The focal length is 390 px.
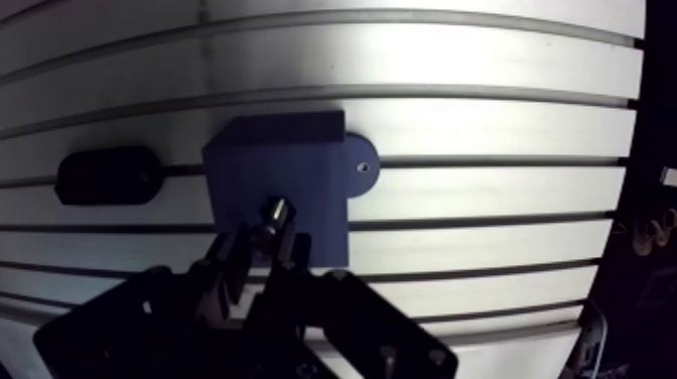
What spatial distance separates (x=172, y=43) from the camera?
23.0 centimetres

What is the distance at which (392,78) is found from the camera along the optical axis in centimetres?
23.9

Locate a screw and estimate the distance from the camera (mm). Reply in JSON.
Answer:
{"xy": [363, 168], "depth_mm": 259}

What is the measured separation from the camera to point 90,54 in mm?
236

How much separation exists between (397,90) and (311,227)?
0.362 feet

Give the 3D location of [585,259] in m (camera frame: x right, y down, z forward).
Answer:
(0.238, 0.057, 0.307)

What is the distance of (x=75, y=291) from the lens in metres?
0.335

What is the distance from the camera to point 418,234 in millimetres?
291

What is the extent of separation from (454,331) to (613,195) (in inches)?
7.56

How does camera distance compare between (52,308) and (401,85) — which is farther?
(52,308)

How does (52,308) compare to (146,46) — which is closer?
(146,46)

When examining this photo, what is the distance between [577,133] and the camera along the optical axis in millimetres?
249

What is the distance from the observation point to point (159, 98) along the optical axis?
0.247m

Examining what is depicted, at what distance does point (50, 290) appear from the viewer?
0.338 m

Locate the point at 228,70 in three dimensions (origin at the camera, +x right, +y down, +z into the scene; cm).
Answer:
(-7.0, -8.6, 23.9)

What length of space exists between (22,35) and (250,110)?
21.7 cm

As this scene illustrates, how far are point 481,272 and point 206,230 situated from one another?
9.14 inches

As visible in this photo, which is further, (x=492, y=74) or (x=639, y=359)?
(x=639, y=359)
